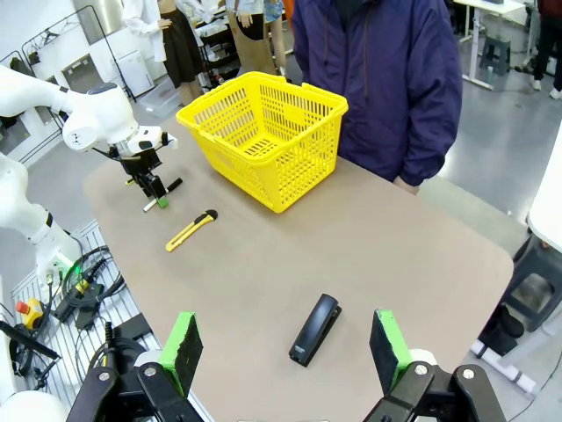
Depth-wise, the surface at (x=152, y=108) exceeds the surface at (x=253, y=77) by 2389 millimeters.
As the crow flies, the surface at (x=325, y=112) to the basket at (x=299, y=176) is 164 millimeters.
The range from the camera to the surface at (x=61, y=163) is 3134 millimeters.
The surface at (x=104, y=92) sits 569 millimeters from the camera.
